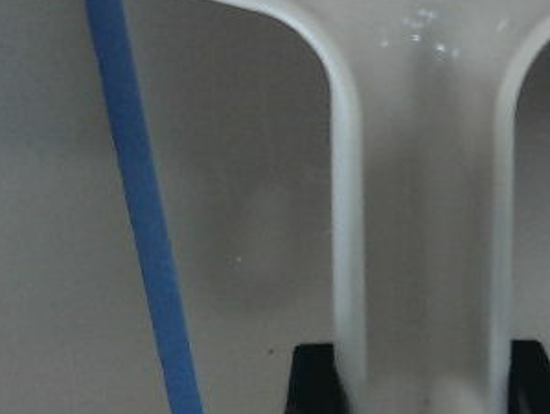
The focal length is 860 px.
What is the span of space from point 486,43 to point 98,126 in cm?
13.5

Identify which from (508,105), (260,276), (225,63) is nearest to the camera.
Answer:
(508,105)

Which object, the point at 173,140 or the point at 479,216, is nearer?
the point at 479,216

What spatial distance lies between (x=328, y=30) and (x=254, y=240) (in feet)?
0.401

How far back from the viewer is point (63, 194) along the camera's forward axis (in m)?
0.257

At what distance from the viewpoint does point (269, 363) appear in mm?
274

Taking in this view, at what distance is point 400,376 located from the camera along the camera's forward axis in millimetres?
150

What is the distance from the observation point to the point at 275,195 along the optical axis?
25.6 centimetres

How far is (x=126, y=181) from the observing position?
255mm

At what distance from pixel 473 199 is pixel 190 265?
5.23 inches

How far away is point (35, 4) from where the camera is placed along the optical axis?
0.239 metres

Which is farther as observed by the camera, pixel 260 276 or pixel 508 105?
pixel 260 276

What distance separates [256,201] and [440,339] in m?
0.115

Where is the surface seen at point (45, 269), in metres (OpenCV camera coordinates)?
(-0.068, 0.018, 0.265)

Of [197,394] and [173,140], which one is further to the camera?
[197,394]

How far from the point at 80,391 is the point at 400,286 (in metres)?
0.158

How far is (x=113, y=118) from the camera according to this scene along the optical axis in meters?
0.249

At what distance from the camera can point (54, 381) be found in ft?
0.907

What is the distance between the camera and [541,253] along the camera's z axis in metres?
0.261

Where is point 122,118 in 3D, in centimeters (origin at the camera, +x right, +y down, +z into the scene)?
(-4.3, -2.5, 24.9)

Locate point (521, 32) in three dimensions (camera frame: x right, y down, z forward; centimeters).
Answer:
(4.2, -3.0, 14.3)

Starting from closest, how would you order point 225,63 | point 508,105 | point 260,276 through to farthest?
point 508,105 → point 225,63 → point 260,276

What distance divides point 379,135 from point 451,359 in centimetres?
4.1
